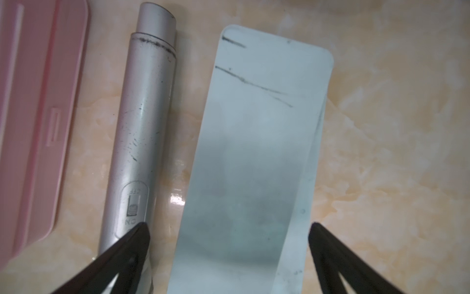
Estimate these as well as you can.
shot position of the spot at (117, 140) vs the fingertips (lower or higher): higher
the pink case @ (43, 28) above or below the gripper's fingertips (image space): above
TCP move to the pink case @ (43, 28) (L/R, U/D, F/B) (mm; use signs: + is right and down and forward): (-114, -101, 53)
